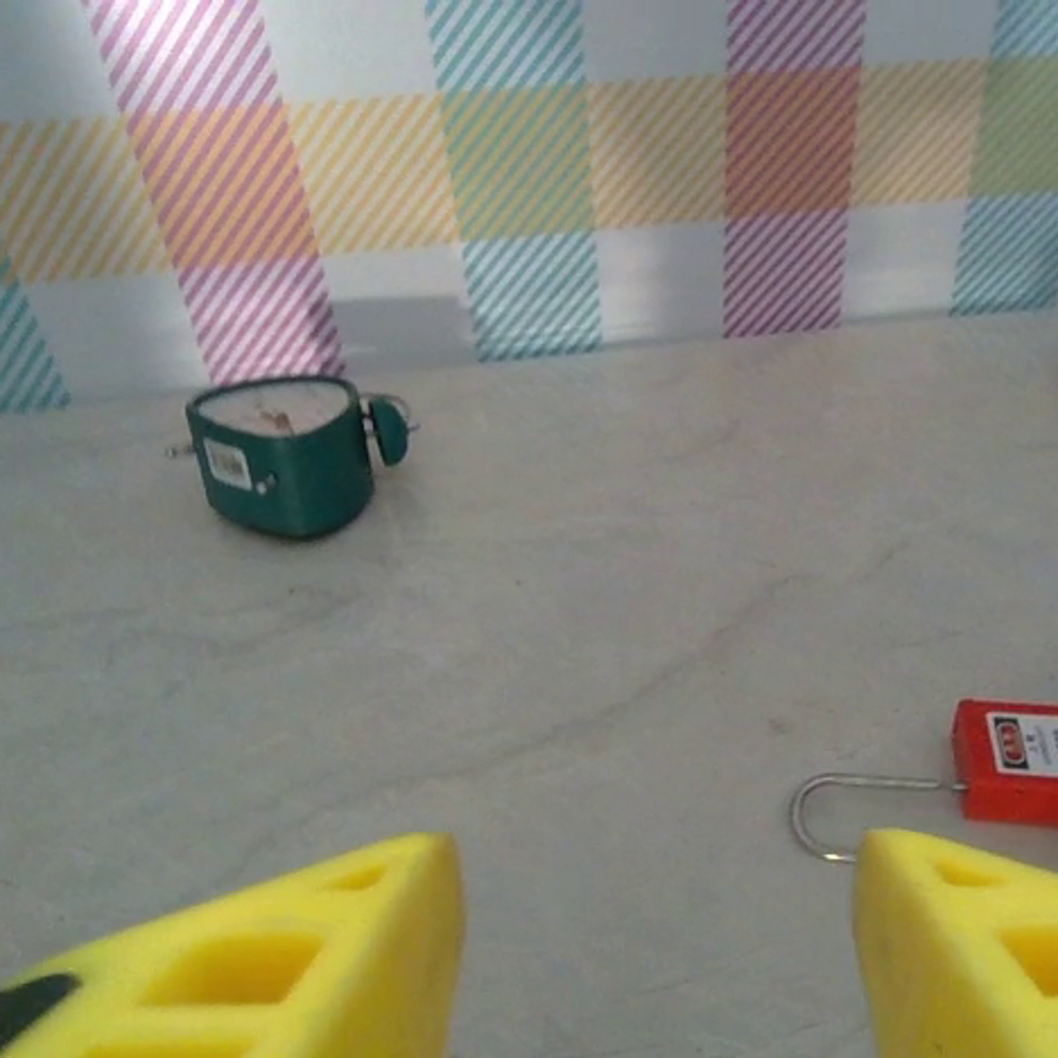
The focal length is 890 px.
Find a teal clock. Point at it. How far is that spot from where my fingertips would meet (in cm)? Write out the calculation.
Where the fingertips would meet: at (657, 881), depth ≈ 9.3 cm
Teal clock: at (283, 441), depth ≈ 40.7 cm
Ahead = object depth - fingertip depth = 40.7 - 9.3 = 31.4 cm
Right of the fingertips ≈ -16.9 cm
Down from the fingertips ≈ -8.3 cm
Total distance = sqrt(ahead^2 + right^2 + down^2) = sqrt(31.4^2 + (-16.9)^2 + (-8.3)^2) = 36.6 cm
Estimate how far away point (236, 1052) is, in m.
0.06
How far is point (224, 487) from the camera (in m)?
0.43
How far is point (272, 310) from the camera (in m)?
0.57
